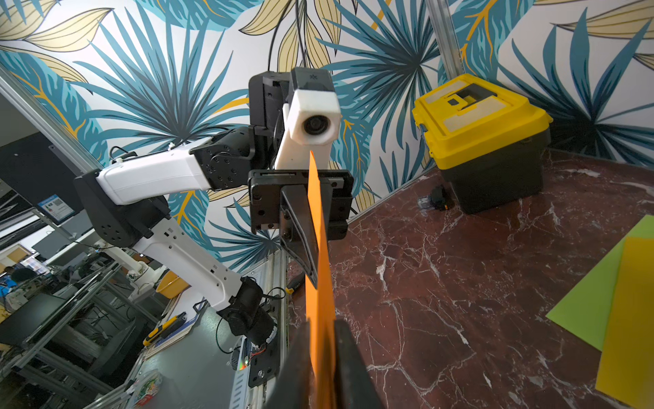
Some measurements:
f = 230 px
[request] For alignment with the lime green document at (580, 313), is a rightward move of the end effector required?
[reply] Yes
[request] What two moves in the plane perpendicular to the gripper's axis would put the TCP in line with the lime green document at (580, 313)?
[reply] Right 32.9 centimeters and down 16.2 centimeters
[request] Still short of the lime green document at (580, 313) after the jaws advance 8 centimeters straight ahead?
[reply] Yes
